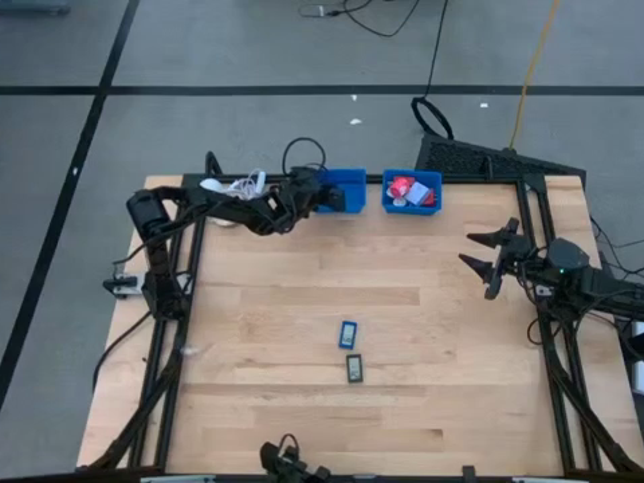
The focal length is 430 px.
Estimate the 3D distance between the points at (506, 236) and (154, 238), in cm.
68.8
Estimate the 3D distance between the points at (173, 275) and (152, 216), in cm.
25.3
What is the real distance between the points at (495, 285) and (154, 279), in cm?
68.5
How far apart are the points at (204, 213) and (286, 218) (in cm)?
19.0
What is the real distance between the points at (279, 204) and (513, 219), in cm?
50.4
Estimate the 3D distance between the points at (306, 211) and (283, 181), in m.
0.125
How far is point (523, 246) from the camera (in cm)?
83.0
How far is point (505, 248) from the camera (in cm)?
90.3
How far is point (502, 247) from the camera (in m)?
0.919
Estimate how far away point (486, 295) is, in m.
0.878
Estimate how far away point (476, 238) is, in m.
0.932
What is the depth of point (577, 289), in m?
0.838
